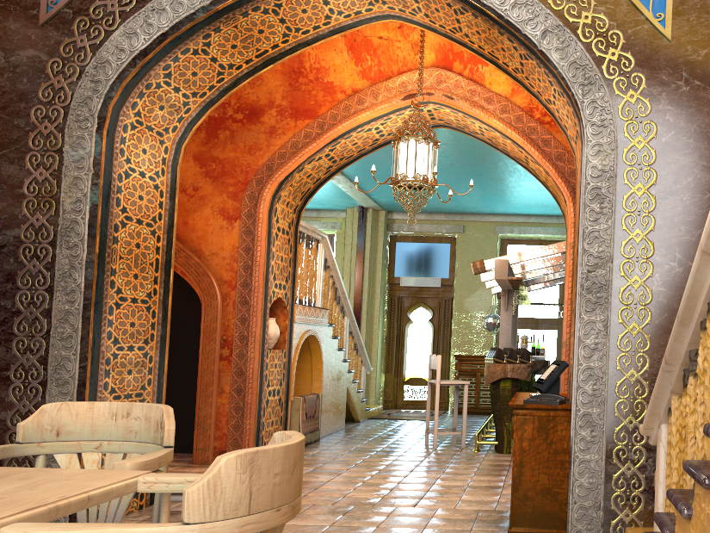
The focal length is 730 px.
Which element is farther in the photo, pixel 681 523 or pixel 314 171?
pixel 314 171

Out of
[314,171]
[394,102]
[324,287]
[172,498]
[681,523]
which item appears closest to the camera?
[172,498]

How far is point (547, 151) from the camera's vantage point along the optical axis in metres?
8.49

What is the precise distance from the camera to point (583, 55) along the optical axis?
5.26 metres

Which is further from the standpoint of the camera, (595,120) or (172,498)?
(595,120)

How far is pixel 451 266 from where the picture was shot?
1658 cm

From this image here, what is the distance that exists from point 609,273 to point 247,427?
5.24 metres

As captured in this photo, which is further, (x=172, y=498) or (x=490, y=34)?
(x=490, y=34)

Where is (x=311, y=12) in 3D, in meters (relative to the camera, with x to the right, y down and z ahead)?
(-0.36, -2.10, 6.58)

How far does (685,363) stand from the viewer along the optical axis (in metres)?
3.32

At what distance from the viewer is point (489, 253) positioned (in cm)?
1630

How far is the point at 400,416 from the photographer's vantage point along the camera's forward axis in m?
15.0

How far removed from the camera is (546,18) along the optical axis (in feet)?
17.6

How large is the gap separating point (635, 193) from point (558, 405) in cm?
165

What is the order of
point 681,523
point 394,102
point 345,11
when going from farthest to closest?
point 394,102, point 345,11, point 681,523

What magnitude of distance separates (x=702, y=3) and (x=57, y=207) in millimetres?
5018

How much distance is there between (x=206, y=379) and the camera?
9189mm

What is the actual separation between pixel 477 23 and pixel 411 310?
36.9 feet

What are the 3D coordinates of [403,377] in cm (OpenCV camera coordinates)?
(110, 250, 1667)

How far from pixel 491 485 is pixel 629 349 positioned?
3.03 metres

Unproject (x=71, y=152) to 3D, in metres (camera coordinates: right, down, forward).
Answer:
(-2.00, -0.81, 6.13)

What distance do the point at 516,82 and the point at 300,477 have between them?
5192mm

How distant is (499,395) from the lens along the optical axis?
383 inches
